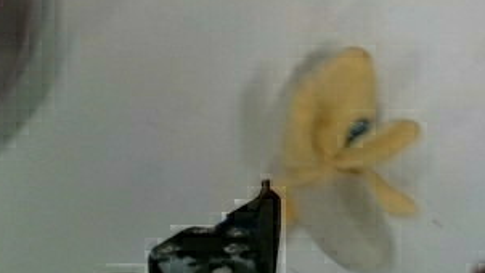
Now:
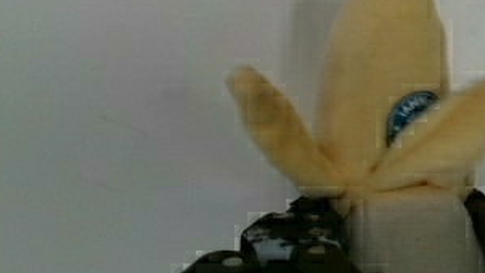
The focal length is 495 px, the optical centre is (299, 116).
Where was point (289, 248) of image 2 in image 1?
on the gripper
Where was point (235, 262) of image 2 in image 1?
on the gripper
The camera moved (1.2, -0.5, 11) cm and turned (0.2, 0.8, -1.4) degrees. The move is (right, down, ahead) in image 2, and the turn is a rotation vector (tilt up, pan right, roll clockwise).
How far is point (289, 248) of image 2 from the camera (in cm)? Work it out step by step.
Match in image 1: it moves with the camera, so can't triangulate
Depth by eye ≈ 11.8 cm
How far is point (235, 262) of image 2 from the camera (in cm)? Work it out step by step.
Match in image 1: it moves with the camera, so can't triangulate
Depth by eye ≈ 10.5 cm
